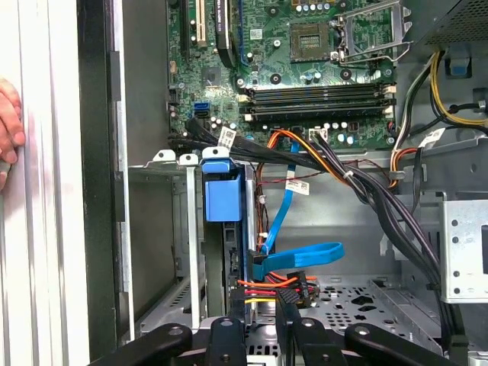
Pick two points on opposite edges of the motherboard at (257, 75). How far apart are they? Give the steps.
Actual size ~ 24.7 cm
Endpoints: (169, 75), (394, 75)
Size in the image = 394 - 169 = 225 px
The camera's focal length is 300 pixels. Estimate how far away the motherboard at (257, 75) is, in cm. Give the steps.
Distance from the camera = focal length * actual size / size in the image = 300 * 24.7 / 225 = 32.9 cm
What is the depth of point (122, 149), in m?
0.19
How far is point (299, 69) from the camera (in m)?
0.33
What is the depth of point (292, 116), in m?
0.31
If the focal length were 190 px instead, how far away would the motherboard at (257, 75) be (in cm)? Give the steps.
Distance from the camera = focal length * actual size / size in the image = 190 * 24.7 / 225 = 20.9 cm
